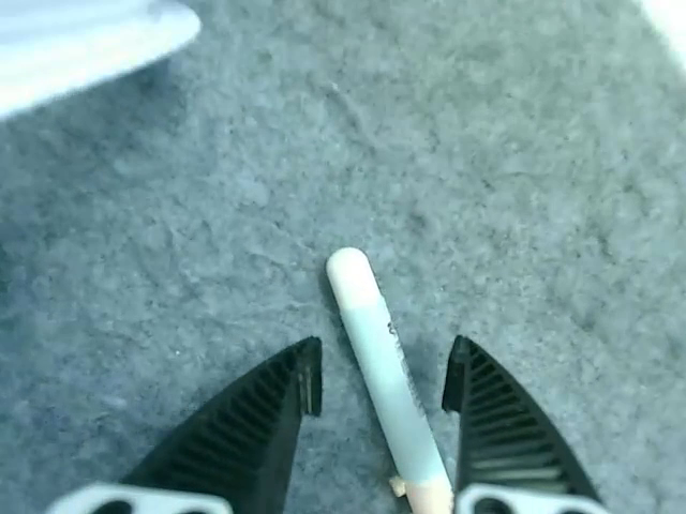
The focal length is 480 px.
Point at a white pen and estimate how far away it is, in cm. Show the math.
Pixel: (375, 342)
Edges: (369, 390), (409, 376)
Size in the image = √((409 − 369)² + (390 − 376)²) = 42 px
True size ≈ 1.1 cm
Distance = focal length × true size ÷ size in the image = 480 × 1.1 ÷ 42 = 12.6 cm
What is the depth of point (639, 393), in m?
0.141
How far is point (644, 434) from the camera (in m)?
0.142
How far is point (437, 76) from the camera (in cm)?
13.1
